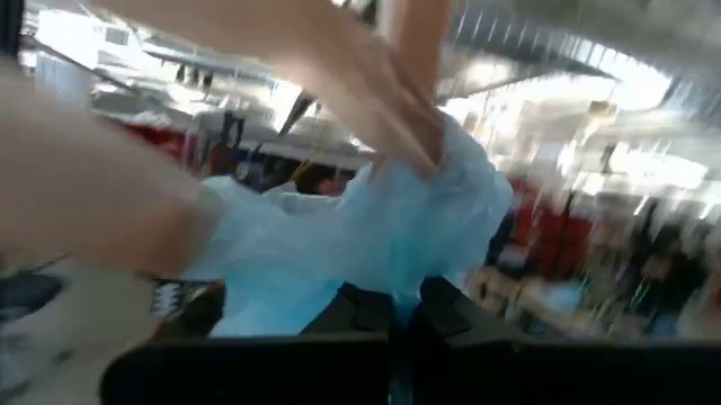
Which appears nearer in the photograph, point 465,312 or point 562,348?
point 562,348

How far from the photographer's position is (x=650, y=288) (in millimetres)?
3347

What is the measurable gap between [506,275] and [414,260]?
157.85 inches

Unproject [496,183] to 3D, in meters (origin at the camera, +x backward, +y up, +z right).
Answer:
(-0.095, 0.004, 0.035)

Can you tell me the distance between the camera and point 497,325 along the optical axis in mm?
62

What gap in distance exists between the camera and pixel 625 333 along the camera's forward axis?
10.222 feet

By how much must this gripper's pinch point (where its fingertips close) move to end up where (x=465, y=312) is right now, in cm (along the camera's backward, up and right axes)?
(4.3, -0.2, 0.9)

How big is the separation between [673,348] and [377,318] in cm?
4.0

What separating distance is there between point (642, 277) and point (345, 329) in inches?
168.98

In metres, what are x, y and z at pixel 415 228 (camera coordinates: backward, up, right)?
(-0.092, -0.007, 0.014)

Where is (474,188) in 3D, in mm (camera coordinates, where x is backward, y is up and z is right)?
(-94, 3, 29)

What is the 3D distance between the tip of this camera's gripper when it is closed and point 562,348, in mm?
74

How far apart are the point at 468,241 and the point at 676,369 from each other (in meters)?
0.058

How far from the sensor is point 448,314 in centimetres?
6.6

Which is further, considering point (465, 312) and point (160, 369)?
point (465, 312)

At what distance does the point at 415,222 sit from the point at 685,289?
444.8 cm

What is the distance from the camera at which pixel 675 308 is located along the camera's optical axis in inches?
130.16

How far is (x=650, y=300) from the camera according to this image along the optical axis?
10.925ft

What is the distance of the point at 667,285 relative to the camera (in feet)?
10.920

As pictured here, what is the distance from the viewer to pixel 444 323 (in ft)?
0.208

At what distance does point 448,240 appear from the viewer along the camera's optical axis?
0.302ft
